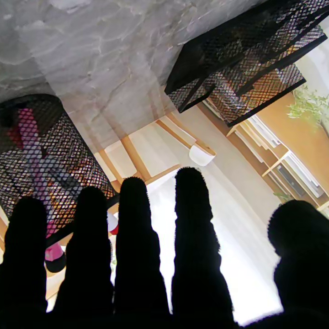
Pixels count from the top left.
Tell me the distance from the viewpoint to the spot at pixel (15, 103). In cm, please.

16.1 cm

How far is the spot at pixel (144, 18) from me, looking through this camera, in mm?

171 mm

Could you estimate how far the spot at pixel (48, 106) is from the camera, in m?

0.182 m

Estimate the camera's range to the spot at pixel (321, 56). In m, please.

0.739 m

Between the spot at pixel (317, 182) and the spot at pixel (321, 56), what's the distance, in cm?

40.2 cm

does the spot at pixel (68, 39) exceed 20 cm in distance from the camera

nope

